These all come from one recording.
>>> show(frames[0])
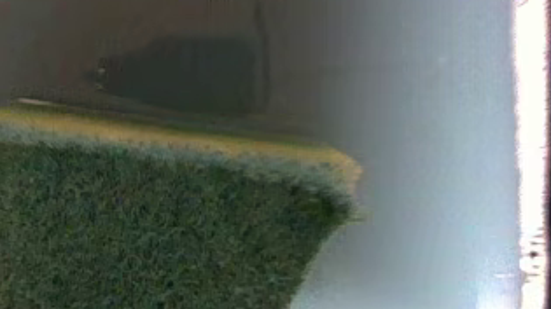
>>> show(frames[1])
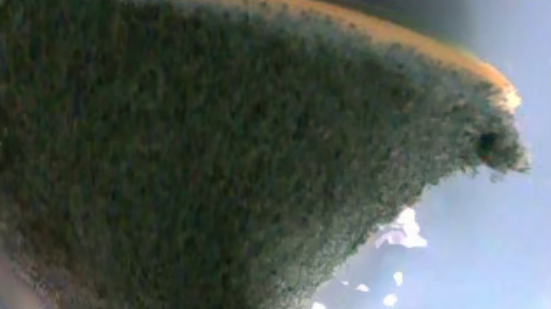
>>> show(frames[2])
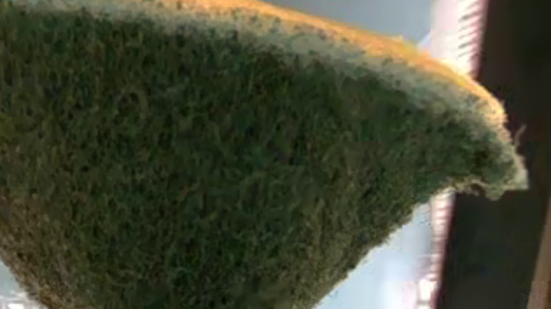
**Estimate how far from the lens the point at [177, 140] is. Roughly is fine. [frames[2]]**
68 mm

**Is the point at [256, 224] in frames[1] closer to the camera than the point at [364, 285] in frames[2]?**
yes

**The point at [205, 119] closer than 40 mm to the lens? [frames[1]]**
no

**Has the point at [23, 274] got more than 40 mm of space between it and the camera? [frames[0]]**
yes

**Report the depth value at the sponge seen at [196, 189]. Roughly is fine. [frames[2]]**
69 mm

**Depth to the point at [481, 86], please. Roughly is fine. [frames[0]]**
118 mm

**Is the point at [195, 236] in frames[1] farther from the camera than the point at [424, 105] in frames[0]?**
no

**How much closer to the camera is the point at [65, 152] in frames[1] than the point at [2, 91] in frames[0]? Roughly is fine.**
29 mm

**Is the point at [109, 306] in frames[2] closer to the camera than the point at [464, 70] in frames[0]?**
yes

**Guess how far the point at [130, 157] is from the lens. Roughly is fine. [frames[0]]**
81 mm

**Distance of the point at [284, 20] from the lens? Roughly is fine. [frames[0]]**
110 mm

